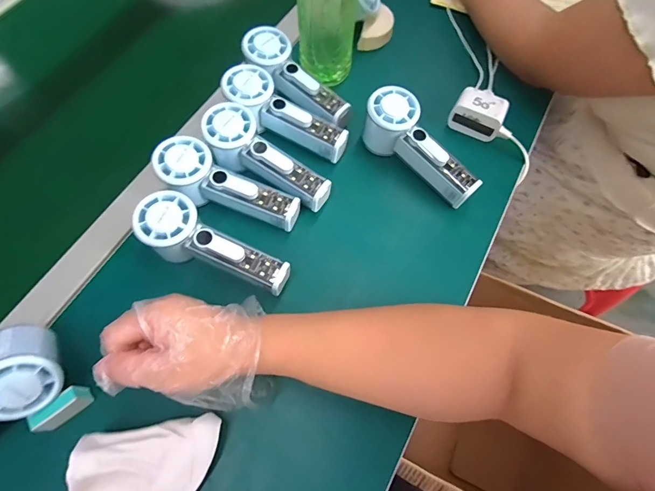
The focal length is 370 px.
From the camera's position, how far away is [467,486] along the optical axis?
881mm

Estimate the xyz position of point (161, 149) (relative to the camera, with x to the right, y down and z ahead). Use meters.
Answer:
(-0.169, -0.098, 0.377)

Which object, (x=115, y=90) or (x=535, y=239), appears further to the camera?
(x=535, y=239)

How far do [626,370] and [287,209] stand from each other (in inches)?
11.62

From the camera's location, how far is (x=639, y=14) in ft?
1.041

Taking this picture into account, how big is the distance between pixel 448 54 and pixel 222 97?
33.8cm

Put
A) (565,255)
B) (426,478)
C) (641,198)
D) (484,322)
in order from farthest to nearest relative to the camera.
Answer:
(565,255)
(426,478)
(641,198)
(484,322)

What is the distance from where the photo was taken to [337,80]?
494 millimetres

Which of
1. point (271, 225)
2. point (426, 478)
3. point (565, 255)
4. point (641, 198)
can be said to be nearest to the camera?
point (271, 225)

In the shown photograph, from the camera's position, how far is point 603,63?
0.458 metres

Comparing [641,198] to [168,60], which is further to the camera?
[168,60]

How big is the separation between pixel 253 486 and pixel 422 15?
2.117 feet

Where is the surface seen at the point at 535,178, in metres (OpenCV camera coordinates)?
(0.343, -0.111, 0.612)

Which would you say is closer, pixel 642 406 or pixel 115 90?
pixel 642 406

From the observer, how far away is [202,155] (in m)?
0.381

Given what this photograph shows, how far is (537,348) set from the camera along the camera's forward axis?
266 mm

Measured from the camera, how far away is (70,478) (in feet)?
0.898

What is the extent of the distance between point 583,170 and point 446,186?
0.945 feet

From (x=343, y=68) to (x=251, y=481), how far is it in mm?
476

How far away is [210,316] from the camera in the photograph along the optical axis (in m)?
0.300

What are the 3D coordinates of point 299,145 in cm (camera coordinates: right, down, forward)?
(-3.4, -11.9, 44.0)

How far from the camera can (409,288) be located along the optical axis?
410mm

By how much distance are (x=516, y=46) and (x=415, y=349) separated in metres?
0.487
